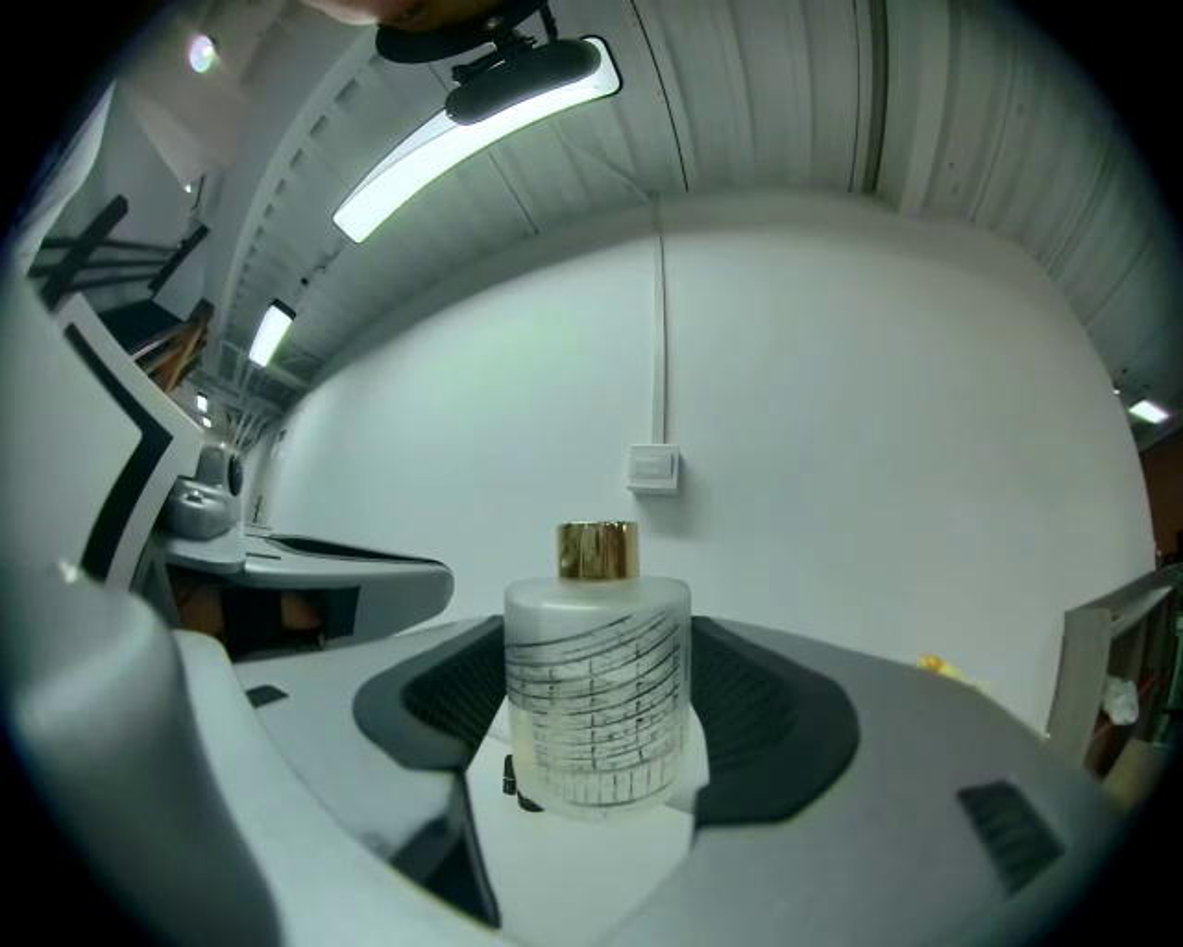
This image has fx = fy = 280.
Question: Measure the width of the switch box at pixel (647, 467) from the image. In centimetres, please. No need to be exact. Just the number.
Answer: 9

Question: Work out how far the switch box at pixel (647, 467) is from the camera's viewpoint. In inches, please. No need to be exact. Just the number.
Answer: 19

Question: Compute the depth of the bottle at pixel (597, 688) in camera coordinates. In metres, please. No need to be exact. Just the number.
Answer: 0.06

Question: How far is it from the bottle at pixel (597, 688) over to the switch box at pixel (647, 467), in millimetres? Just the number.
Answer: 443

